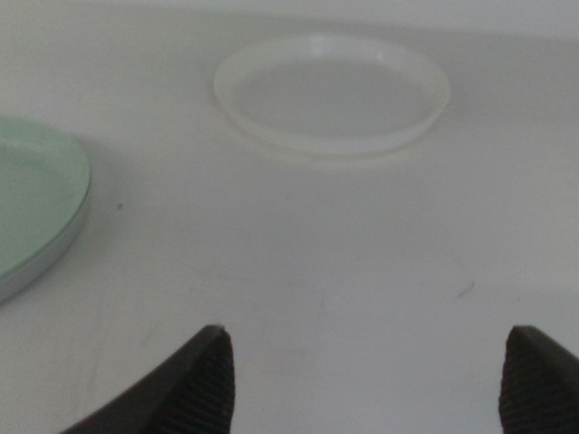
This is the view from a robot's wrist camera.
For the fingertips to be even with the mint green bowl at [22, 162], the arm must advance 0.258 m.
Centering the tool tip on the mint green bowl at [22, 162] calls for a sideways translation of 0.224 m left.
